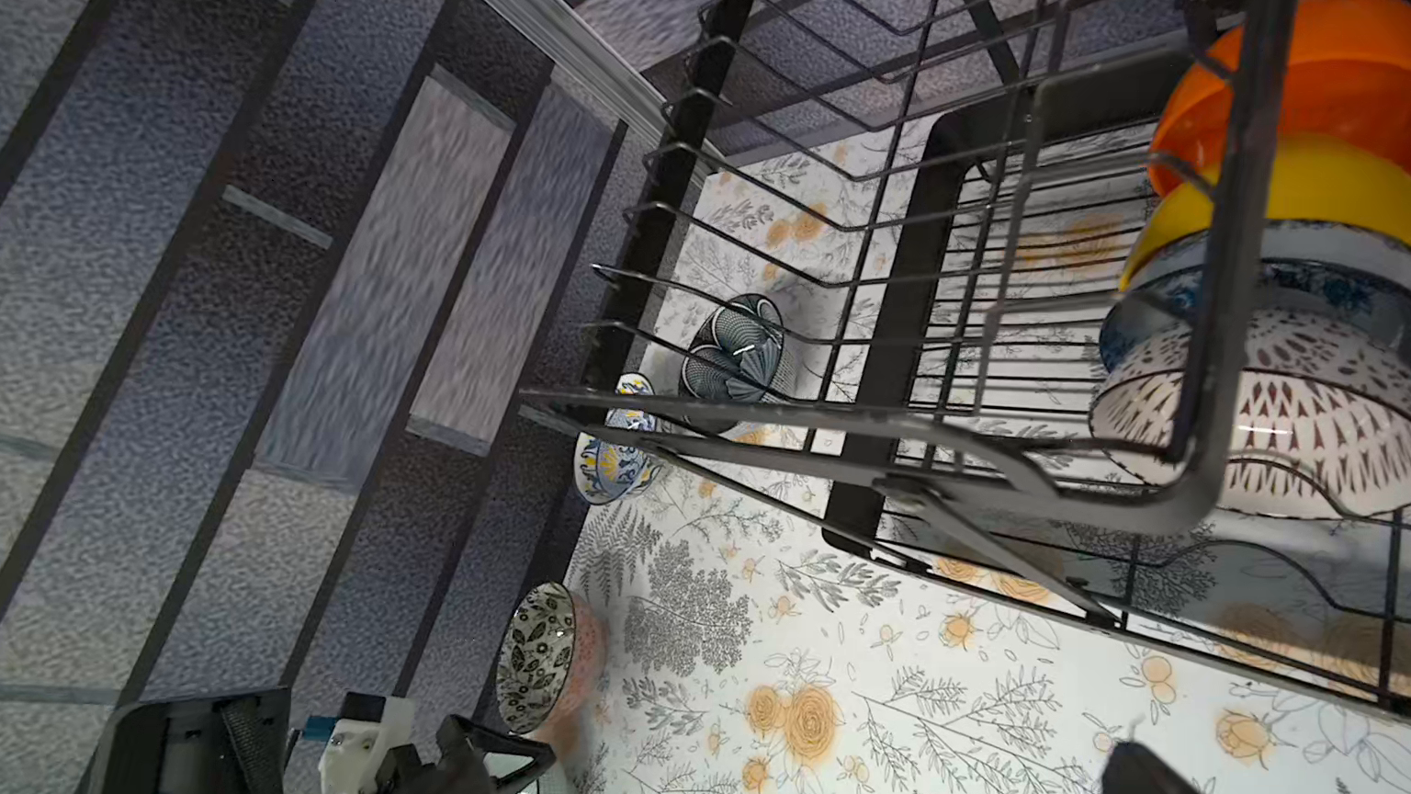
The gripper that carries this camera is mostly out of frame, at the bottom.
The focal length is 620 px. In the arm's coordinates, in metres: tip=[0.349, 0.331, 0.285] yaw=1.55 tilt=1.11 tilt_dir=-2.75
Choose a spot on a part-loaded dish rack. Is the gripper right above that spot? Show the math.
Part-loaded dish rack: at (1251, 158)
Going straight down, the gripper lands at: (1168, 789)
Error right in the image ≈ 0.081 m
Error up in the image ≈ 0.086 m
Image right, in the arm's axes = (cos(yaw), sin(yaw)) = (cos(1.55), sin(1.55)) = (0.021, 1.000)
Image up, in the arm's axes = (-sin(yaw), cos(yaw)) = (-1.000, 0.021)
Move = error right * image right + error up * image up = 0.081 * (0.021, 1.000) + 0.086 * (-1.000, 0.021) = (-0.084, 0.083) m
Target = tip + move = (0.349, 0.331) + (-0.084, 0.083) = (0.265, 0.414) m
Distance to move = sqrt((-0.084)^2 + 0.083^2) = 0.118 m
Lined up (within 0.02 m)? 0.118 >= 0.02, so no
